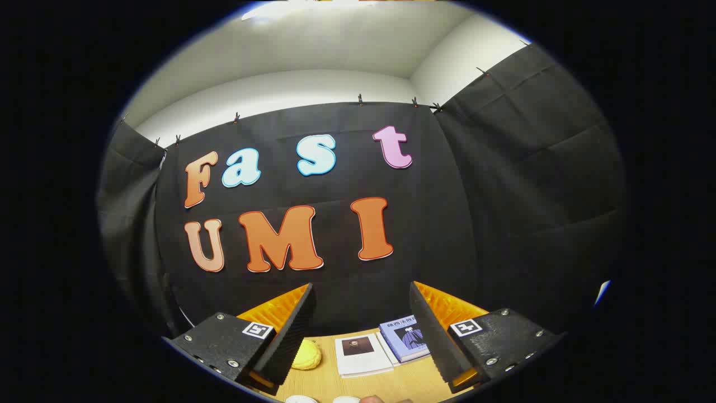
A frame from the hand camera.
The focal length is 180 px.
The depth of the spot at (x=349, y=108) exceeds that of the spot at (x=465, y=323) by 932 millimeters.
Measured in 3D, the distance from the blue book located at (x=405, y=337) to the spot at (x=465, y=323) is 505 millimeters.
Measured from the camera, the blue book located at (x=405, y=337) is 402 millimeters away.
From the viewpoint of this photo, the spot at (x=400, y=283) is 810 millimeters away.
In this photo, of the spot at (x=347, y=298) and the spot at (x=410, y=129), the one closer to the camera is the spot at (x=347, y=298).
